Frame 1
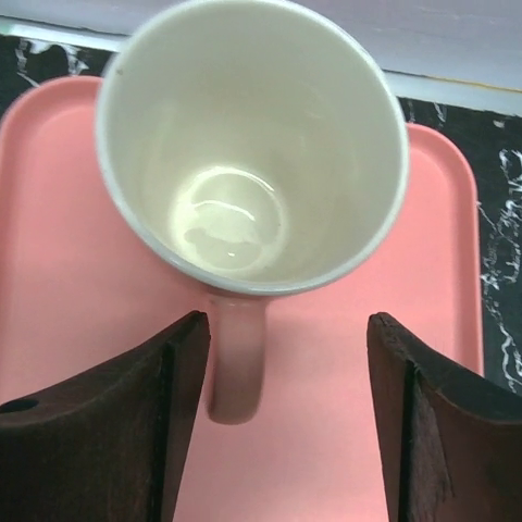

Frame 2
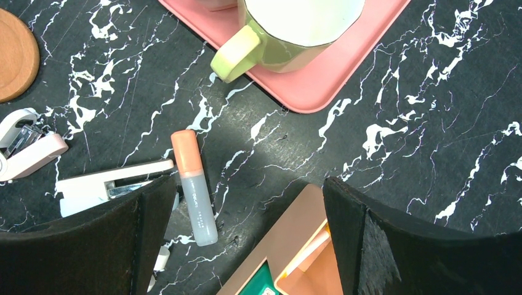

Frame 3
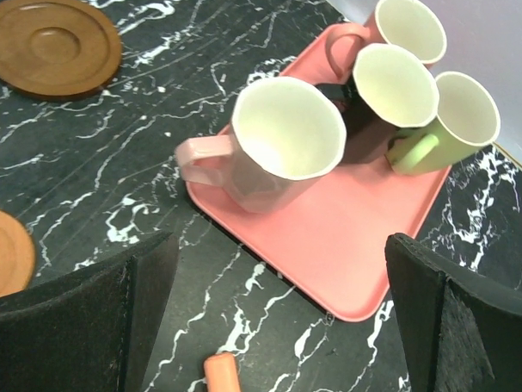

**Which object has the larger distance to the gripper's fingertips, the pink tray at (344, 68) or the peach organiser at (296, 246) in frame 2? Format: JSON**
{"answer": "pink tray"}

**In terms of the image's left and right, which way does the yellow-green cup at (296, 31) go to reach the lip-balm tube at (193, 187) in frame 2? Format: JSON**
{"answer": "left"}

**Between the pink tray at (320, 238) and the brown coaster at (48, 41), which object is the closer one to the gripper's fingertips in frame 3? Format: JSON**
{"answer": "pink tray"}

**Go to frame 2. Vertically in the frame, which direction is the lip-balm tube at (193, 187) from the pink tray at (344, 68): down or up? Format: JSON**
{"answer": "down"}

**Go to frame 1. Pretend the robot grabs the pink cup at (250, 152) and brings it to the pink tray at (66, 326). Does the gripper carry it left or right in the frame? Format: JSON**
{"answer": "left"}

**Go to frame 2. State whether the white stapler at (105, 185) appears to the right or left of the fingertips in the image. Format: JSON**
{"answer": "left"}

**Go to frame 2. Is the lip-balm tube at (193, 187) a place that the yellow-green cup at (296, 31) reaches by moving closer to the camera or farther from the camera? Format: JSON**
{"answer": "farther"}

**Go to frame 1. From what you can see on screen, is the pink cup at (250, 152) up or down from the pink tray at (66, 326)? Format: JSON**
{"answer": "up"}

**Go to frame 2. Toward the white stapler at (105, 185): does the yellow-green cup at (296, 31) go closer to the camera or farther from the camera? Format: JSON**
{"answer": "farther"}

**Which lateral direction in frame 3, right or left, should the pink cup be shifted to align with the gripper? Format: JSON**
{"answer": "left"}

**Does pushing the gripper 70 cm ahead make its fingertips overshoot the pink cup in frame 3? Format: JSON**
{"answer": true}

